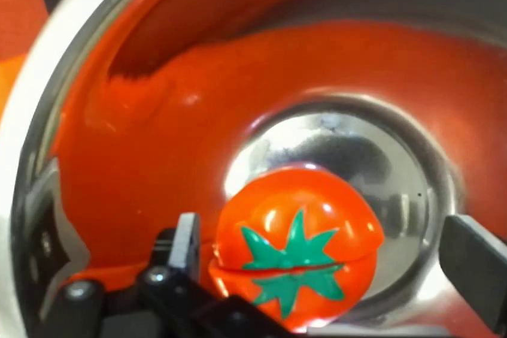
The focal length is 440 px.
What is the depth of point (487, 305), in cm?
13.4
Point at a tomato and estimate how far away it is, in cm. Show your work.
Position in the image: (300, 235)
Endpoints: (223, 207), (370, 281)
Size in the image = sqrt((370 - 223)^2 + (281 - 207)^2) = 165 px
Actual size: about 5.5 cm
Depth = focal length * actual size / size in the image = 440 * 5.5 / 165 = 14.7 cm
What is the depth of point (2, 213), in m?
0.122
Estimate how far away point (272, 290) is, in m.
0.140
